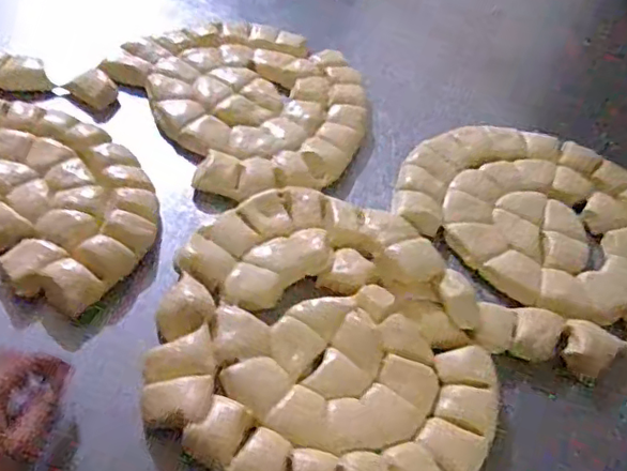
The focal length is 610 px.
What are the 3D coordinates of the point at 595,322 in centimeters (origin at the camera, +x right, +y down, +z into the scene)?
(25.7, 8.0, 57.0)

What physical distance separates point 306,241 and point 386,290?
3.45 inches

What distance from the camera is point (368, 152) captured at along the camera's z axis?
2.225 ft

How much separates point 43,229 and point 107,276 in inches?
2.88

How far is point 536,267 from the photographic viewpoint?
23.09 inches

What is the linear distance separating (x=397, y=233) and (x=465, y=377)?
0.462 feet

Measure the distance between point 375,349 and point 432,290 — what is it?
80 millimetres

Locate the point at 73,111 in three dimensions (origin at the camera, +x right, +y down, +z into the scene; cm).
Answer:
(-25.0, -12.8, 62.4)

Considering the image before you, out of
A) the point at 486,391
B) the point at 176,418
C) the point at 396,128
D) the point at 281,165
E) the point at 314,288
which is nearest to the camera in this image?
the point at 176,418

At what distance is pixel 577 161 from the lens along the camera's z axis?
0.698 metres

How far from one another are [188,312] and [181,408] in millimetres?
89

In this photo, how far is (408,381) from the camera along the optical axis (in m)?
0.482

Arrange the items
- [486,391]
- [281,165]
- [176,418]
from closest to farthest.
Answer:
[176,418] < [486,391] < [281,165]

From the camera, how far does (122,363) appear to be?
18.50 inches

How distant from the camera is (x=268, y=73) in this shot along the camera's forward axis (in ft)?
2.400

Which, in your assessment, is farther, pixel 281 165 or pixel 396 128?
pixel 396 128

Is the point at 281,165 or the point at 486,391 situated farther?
the point at 281,165

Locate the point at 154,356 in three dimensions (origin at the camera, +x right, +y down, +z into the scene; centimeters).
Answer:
(-12.3, 9.4, 46.4)

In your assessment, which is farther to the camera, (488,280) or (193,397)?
(488,280)

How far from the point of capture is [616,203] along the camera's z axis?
664mm

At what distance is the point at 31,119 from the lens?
1.960 ft

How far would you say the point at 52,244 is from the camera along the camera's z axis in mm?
512

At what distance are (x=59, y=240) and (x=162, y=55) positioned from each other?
0.295 m
